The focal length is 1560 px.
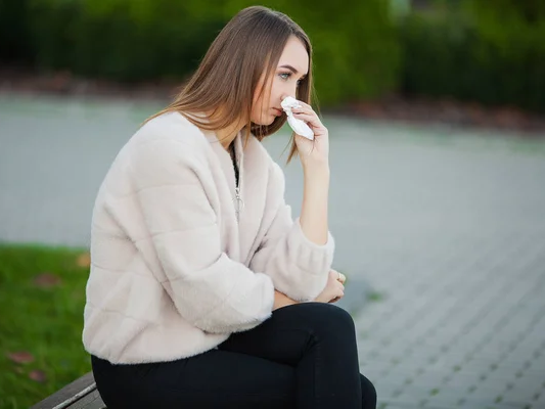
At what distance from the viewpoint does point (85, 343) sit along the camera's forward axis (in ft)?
14.8

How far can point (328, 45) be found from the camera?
22.6 meters

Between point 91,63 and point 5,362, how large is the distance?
19057 millimetres

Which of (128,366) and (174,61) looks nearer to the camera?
(128,366)

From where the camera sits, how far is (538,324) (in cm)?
859

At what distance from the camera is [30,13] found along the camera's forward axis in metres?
27.1

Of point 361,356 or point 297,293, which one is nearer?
point 297,293

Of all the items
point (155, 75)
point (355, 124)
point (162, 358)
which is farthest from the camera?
point (155, 75)

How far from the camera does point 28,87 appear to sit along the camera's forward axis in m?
24.8

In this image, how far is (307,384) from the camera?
4.35 m

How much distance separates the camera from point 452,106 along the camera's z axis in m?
24.1

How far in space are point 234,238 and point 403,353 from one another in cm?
326

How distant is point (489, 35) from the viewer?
24084 mm

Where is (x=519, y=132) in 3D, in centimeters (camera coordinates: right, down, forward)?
(342, -100, 2157)

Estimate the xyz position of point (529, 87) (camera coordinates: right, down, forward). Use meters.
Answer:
(3.91, -1.78, 23.81)

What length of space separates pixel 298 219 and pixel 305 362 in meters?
0.55

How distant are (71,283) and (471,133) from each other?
12617 millimetres

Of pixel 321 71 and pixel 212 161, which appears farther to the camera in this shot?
pixel 321 71

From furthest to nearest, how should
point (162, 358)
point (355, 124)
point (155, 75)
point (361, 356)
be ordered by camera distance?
point (155, 75), point (355, 124), point (361, 356), point (162, 358)

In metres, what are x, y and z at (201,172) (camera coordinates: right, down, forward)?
(-0.20, -0.09, 4.40)

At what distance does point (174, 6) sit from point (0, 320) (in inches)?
711

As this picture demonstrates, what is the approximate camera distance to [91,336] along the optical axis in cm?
448

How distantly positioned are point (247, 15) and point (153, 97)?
19.3m
